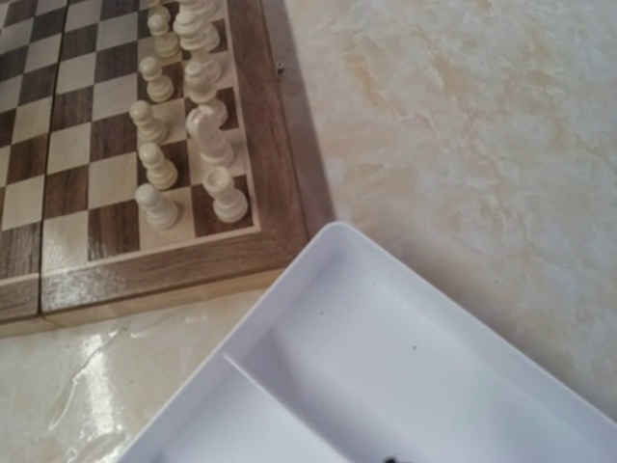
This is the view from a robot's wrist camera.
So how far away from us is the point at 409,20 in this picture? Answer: around 32.2 centimeters
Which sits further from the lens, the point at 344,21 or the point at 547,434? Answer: the point at 344,21
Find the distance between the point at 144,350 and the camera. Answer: around 24.7 centimeters
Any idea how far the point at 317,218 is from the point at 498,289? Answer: around 10.3 centimeters
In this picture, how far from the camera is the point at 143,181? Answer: around 25.9 centimeters
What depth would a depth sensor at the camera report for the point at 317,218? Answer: around 26.7 centimeters
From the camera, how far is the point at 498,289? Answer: around 24.1 centimeters
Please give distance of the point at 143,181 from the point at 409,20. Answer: around 20.9 centimeters
